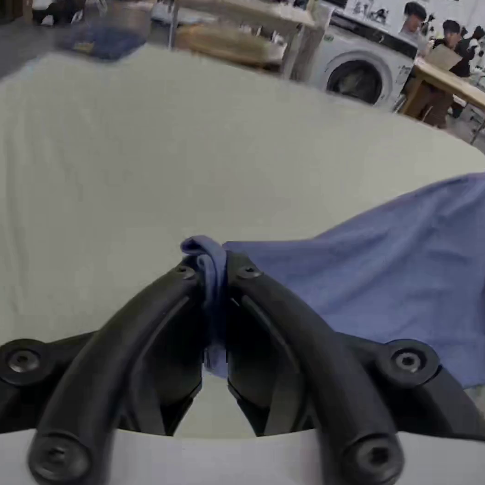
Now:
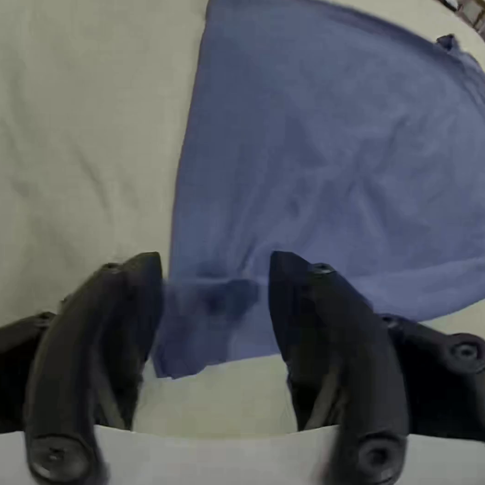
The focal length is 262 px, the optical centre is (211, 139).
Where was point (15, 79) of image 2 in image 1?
[71, 294]
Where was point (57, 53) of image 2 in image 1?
[104, 276]
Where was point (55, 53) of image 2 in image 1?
[102, 275]
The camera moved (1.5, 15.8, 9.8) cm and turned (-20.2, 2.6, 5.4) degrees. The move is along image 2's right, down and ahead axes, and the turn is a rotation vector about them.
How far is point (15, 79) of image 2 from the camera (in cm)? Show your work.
In image 1: (71, 294)
Lens distortion: too large to triangulate
Estimated depth ≈ 19.3 cm
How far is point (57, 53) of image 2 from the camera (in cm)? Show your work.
In image 1: (104, 276)
Lens distortion: too large to triangulate
Estimated depth ≈ 21.6 cm
